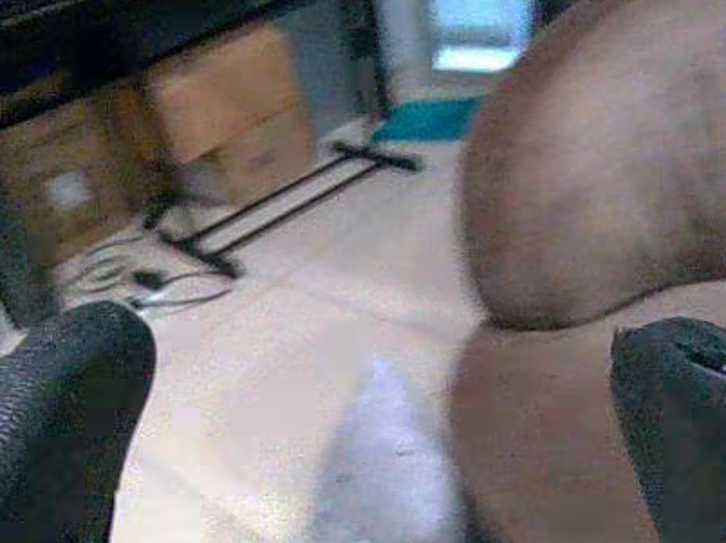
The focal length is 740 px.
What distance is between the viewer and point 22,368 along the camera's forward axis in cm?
7.6

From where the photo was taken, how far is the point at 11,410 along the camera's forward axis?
2.66 inches

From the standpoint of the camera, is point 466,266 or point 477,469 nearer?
point 477,469

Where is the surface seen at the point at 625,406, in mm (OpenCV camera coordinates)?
(37, 19, 106)

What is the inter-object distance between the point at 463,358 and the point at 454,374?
2.6 cm

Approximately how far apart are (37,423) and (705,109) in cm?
87.0

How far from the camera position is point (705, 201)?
84.1cm

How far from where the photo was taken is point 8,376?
0.07 m

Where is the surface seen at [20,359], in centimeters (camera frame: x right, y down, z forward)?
(-3.8, 1.0, 7.8)

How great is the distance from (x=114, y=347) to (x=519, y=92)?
764mm

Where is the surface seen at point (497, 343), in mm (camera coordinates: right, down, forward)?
(151, 82, 838)

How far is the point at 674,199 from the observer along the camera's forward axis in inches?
32.88

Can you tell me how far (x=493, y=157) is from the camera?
2.556 ft

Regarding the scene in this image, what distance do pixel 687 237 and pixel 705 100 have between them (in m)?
0.15

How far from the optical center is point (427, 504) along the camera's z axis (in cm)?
65.7

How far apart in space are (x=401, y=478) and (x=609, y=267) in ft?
1.12

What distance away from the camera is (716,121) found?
0.82 m

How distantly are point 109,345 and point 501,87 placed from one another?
2.574 ft

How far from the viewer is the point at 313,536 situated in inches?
30.93
